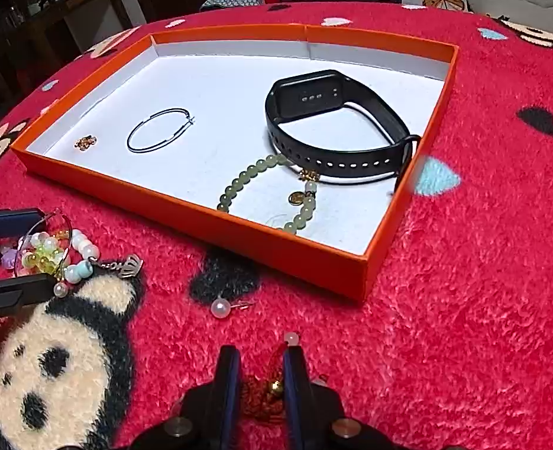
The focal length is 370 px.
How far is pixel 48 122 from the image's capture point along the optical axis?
272mm

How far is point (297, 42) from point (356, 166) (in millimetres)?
162

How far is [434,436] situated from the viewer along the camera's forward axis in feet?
0.320

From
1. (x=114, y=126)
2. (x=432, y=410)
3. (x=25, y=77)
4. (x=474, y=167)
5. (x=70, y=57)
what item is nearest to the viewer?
(x=432, y=410)

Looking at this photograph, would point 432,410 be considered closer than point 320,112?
Yes

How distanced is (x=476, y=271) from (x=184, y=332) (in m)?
0.124

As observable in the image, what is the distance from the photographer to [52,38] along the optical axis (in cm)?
223.5

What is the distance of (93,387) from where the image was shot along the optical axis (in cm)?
12.6

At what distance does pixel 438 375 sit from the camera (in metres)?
0.112

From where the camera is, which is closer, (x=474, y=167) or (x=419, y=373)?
(x=419, y=373)

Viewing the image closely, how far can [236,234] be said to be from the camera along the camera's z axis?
0.138 m

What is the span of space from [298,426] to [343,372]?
0.048 m

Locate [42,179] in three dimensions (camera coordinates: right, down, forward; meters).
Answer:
(-0.188, -0.042, 0.249)

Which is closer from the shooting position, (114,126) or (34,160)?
(34,160)

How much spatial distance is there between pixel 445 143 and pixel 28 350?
0.252 meters

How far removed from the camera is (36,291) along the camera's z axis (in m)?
0.156

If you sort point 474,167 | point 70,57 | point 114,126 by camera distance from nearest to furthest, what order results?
1. point 474,167
2. point 114,126
3. point 70,57

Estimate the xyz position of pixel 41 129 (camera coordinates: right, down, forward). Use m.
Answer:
(-0.207, -0.091, 0.267)

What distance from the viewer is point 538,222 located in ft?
0.471

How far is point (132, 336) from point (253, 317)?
0.174ft

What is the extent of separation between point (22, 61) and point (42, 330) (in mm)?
2892

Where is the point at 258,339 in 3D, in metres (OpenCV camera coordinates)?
(-0.007, 0.043, 0.134)

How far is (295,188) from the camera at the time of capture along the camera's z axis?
177 mm
